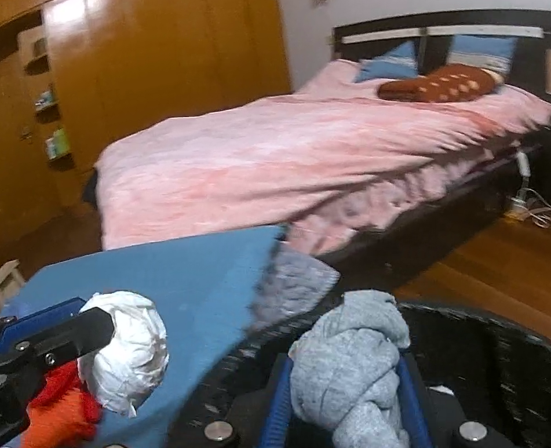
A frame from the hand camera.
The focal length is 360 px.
Question: In this picture, how far from the camera is the balled grey cloth at x=355, y=363?
Answer: Approximately 102 millimeters

Question: In this picture, how far from the camera is the pink cover at x=321, y=154?
Answer: Approximately 912 millimeters

Question: In this picture, how far from the camera is the black bin at x=546, y=363?
Answer: Approximately 218 millimeters

Question: In this picture, how far from the camera is the white wad at x=130, y=351?
Answer: Approximately 149 millimeters

Question: In this picture, how far from the camera is pixel x=250, y=36?
Answer: Approximately 3247 millimeters

Question: In this picture, how far from the camera is pixel x=331, y=75?
Answer: Approximately 2398 millimeters

Question: How far away from the viewer does pixel x=258, y=338 sit?
Answer: Approximately 301 millimeters

